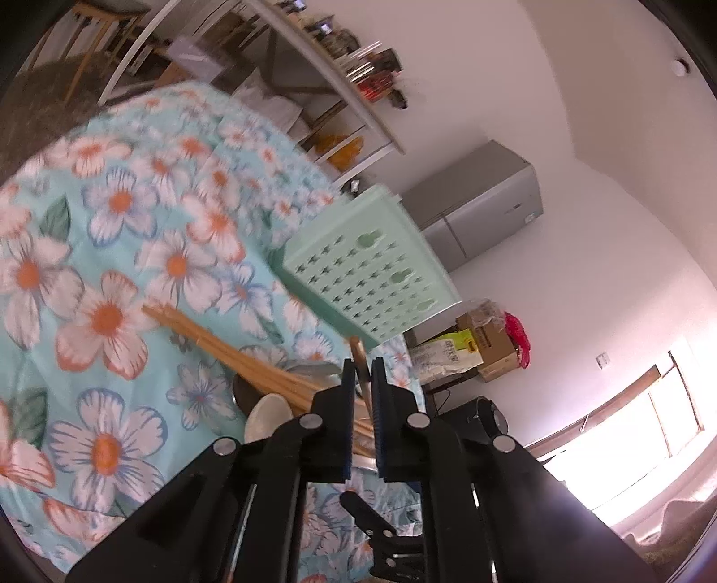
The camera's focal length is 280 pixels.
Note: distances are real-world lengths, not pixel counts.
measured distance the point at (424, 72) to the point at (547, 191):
1.66 metres
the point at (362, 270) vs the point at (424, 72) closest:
The point at (362, 270)
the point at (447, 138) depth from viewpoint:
1.99 metres
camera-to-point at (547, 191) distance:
2.14 metres
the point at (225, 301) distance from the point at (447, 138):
2.45 metres
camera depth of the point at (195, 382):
0.14 metres
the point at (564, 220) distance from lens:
1.92 metres
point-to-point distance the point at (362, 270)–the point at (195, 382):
0.19 metres
